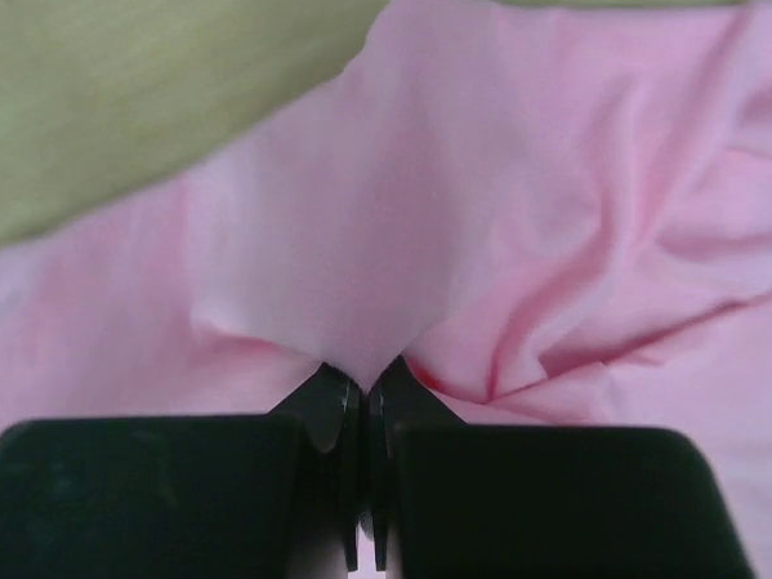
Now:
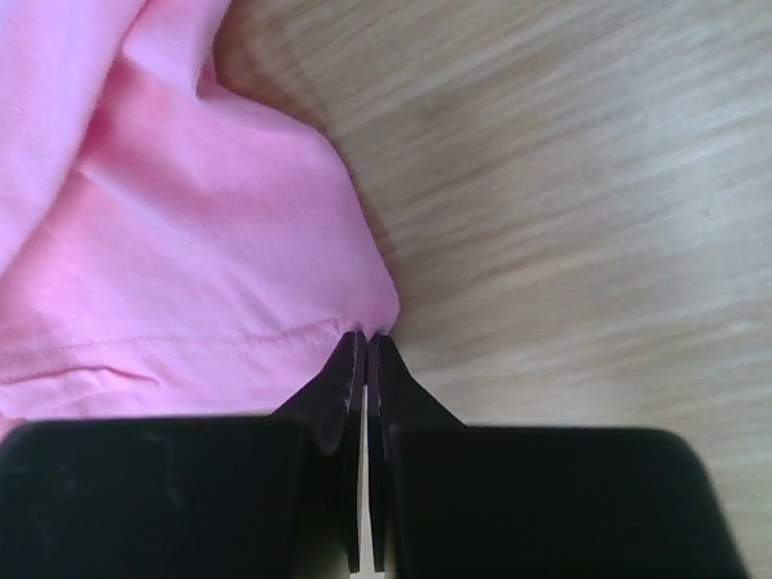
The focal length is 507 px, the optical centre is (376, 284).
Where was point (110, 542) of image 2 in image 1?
on the gripper
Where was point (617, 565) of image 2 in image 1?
on the gripper
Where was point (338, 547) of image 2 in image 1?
on the gripper
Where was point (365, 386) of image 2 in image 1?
on the gripper
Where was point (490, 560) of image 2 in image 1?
on the gripper
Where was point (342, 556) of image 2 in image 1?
on the gripper
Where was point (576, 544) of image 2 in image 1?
on the gripper
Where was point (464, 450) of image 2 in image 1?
on the gripper
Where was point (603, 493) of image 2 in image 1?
on the gripper
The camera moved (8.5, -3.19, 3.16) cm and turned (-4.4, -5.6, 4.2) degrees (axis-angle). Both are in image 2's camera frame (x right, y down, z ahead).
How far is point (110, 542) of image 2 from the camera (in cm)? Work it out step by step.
Match in image 1: it moves with the camera, so can't triangulate
Estimated depth ≈ 3.0 cm
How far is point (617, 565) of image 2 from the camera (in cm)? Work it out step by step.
Match in image 1: it moves with the camera, so can't triangulate
Estimated depth ≈ 2.9 cm
